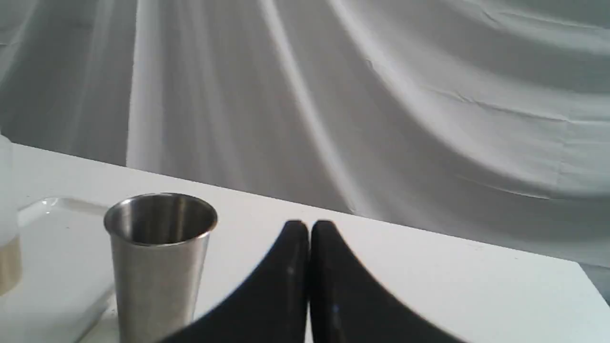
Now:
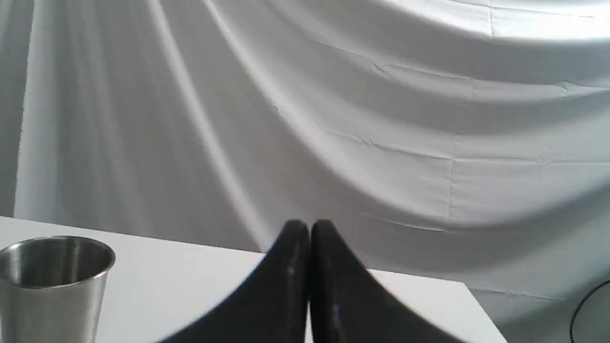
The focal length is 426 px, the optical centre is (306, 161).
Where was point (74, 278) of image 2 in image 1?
[180, 235]
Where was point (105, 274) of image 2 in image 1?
[208, 234]
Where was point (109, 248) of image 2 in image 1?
[212, 208]
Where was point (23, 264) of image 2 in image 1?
[134, 219]
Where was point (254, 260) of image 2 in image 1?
[343, 220]
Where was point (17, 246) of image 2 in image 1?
[129, 201]
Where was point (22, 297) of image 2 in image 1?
[133, 253]
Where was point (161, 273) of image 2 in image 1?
[255, 227]
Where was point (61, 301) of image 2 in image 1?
[169, 259]
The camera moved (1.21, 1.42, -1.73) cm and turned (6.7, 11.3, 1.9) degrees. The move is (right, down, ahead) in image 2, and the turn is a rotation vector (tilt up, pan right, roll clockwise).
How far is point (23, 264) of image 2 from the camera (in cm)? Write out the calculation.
Match in image 1: (134, 219)
Lens distortion: small
Corrected for the turn = (134, 219) rotated by (-6.7, -11.3, -1.9) degrees = (23, 288)
Disparity in y = 288 - 264 = 24 px
Pixels from centre = 288 - 161 = 127 px
Depth = (focal length · move down - pixels from centre · move ahead) / disparity = (426 · 1.42 - 127 · (-1.73)) / 24 = (604.92 - (-219.71)) / 24 = 824.63 / 24 = 34.4 cm
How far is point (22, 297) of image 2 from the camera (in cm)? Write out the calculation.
Match in image 1: (133, 253)
Lens distortion: small
Corrected for the turn = (133, 253) rotated by (-6.7, -11.3, -1.9) degrees = (21, 329)
Disparity in y = 329 - 297 = 32 px
Pixels from centre = 329 - 161 = 168 px
Depth = (focal length · move down - pixels from centre · move ahead) / disparity = (426 · 1.42 - 168 · (-1.73)) / 32 = (604.92 - (-290.64)) / 32 = 895.56 / 32 = 28.0 cm
